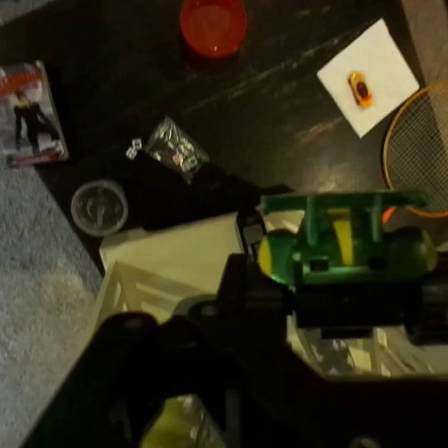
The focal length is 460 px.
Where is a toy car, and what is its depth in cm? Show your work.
Location: (364, 100)
Endpoints: (353, 71), (367, 107)
Size in pixels = √((367 - 353)² + (107 - 71)²) = 39 px
Physical size ≈ 7.9 cm
Depth = focal length · physical size / size in pixels = 460 · 7.9 / 39 = 93.2 cm
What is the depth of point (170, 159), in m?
0.934
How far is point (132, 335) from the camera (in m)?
0.110
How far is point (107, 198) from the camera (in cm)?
77.7
